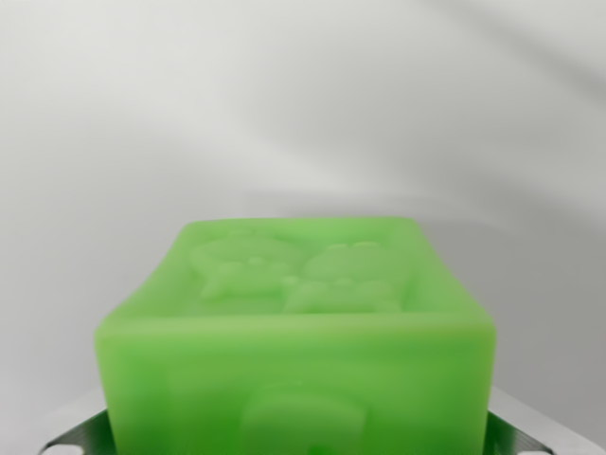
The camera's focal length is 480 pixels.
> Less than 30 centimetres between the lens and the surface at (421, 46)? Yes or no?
yes
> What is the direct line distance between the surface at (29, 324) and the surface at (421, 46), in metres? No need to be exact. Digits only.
0.16
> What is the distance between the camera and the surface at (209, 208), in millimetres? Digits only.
152
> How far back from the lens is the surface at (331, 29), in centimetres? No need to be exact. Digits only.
14
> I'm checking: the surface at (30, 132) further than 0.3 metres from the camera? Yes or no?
no
